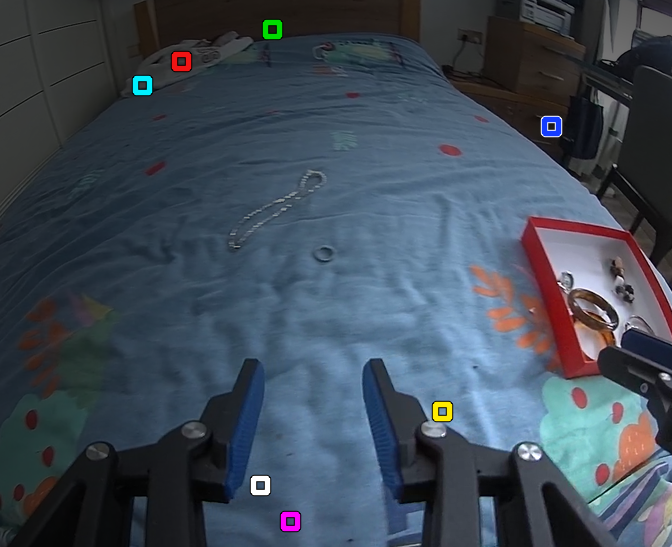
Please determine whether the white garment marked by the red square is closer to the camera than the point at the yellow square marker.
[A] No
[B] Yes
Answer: [A]
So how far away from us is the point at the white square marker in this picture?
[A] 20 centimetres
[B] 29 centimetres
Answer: [A]
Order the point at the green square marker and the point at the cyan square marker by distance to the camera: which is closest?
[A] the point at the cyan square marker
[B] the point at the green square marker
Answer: [A]
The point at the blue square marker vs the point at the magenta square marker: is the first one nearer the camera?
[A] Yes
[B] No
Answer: [B]
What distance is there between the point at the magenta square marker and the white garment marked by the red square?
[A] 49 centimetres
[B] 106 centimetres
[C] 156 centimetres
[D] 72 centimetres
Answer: [C]
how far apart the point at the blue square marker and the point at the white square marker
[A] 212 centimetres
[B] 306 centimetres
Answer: [A]
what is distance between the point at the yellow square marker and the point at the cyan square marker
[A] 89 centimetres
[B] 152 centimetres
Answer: [B]
